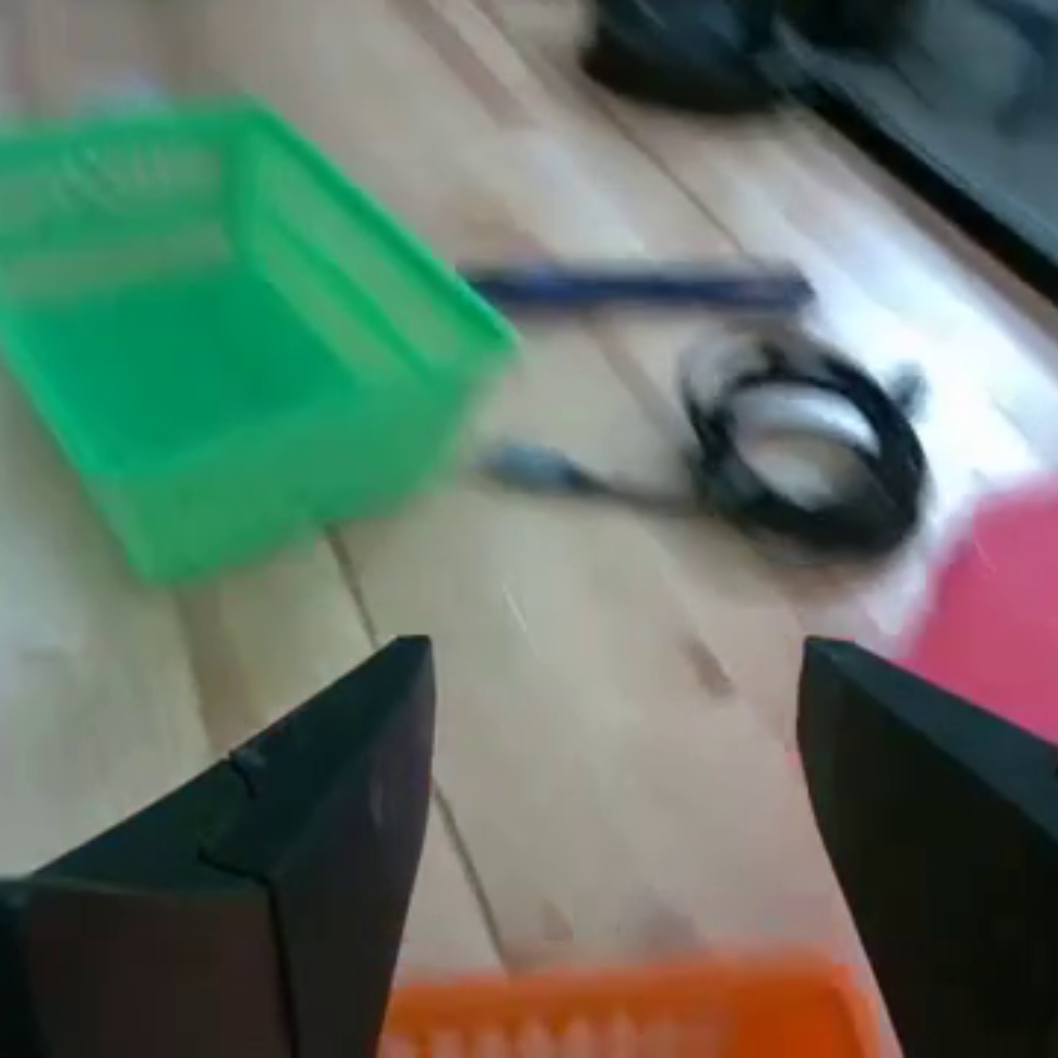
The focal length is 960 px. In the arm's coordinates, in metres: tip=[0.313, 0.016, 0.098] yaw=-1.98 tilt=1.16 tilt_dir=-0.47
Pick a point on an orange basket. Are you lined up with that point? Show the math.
Orange basket: at (742, 1009)
Going straight down, the gripper lands at: (522, 1020)
Gap right in the picture ~ 0.028 m
Gap up in the picture ~ -0.013 m
Picture right, in the arm's axes = (cos(yaw), sin(yaw)) = (cos(-1.98), sin(-1.98)) = (-0.398, -0.917)
Picture up, in the arm's axes = (-sin(yaw), cos(yaw)) = (0.917, -0.398)
Move = gap right * picture right + gap up * picture up = 0.028 * (-0.398, -0.917) + (-0.013) * (0.917, -0.398) = (-0.023, -0.021) m
Goal = tip + move = (0.313, 0.016) + (-0.023, -0.021) = (0.290, -0.005) m
Length of the move = sqrt((-0.023)**2 + (-0.021)**2) = 0.031 m
Lined up (within 0.02 m)? 0.031 >= 0.02, so no
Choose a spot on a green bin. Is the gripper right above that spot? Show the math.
Green bin: at (251, 351)
Going straight down, the gripper lands at: (522, 1020)
Gap right in the picture ~ -0.095 m
Gap up in the picture ~ 0.196 m
Picture right, in the arm's axes = (cos(yaw), sin(yaw)) = (cos(-1.98), sin(-1.98)) = (-0.398, -0.917)
Picture up, in the arm's axes = (-sin(yaw), cos(yaw)) = (0.917, -0.398)
Move = gap right * picture right + gap up * picture up = -0.095 * (-0.398, -0.917) + 0.196 * (0.917, -0.398) = (0.218, 0.009) m
Goal = tip + move = (0.313, 0.016) + (0.218, 0.009) = (0.531, 0.025) m
Length of the move = sqrt(0.218**2 + 0.009**2) = 0.218 m
Lined up (within 0.02 m)? 0.218 >= 0.02, so no
